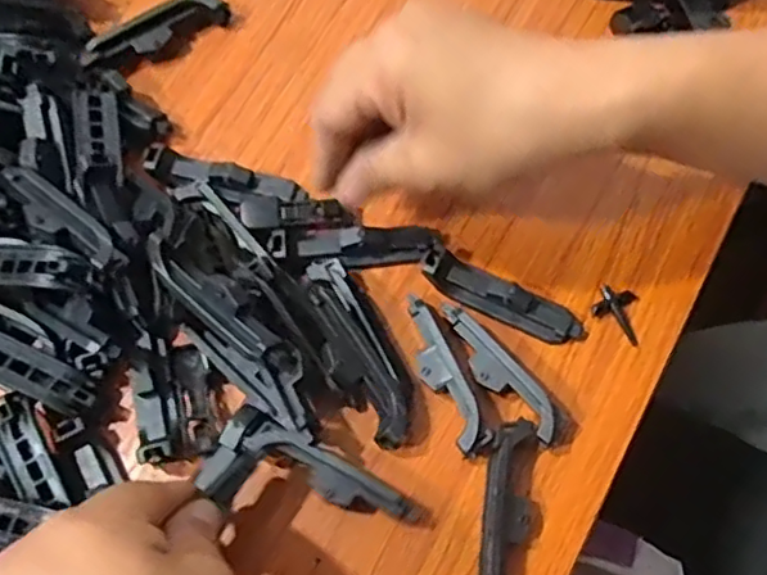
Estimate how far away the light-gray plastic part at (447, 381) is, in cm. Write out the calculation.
Endpoints: (408, 298), (482, 447)
True span ≈ 7.1 cm
Apparent span = sqrt((482 - 408)^2 + (447 - 298)^2) = 166 px
Focal length ≈ 740 px
Distance from the camera = focal length * true span / apparent span = 740 * 7.1 / 166 = 31.7 cm
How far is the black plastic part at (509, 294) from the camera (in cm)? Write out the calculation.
Endpoints: (425, 262), (583, 338)
True span ≈ 7.8 cm
Apparent span = sqrt((583 - 425)^2 + (338 - 262)^2) = 175 px
Distance from the camera = focal length * true span / apparent span = 740 * 7.8 / 175 = 33.0 cm
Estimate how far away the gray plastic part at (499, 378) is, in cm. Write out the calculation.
Endpoints: (442, 311), (562, 430)
True span ≈ 7.3 cm
Apparent span = sqrt((562 - 442)^2 + (430 - 311)^2) = 169 px
Distance from the camera = focal length * true span / apparent span = 740 * 7.3 / 169 = 32.0 cm
